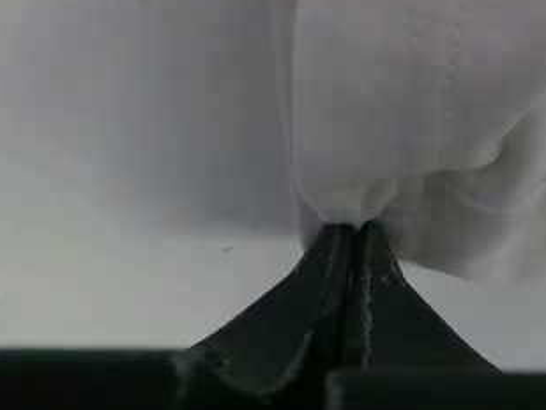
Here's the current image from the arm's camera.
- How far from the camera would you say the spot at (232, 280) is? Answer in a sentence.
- The range from the camera to the spot at (232, 280) is 0.166 m.
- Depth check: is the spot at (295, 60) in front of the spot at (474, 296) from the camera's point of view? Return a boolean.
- True
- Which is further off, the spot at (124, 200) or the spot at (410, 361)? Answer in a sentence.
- Measured from the camera, the farther of the spot at (124, 200) and the spot at (410, 361) is the spot at (124, 200).
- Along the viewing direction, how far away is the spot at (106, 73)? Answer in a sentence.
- The spot at (106, 73) is at a depth of 0.132 m.
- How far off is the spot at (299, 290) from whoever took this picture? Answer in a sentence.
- The spot at (299, 290) lies at roughly 0.104 m from the camera.
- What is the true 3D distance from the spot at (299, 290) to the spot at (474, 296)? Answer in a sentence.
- The distance separating the spot at (299, 290) and the spot at (474, 296) is roughly 0.073 m.
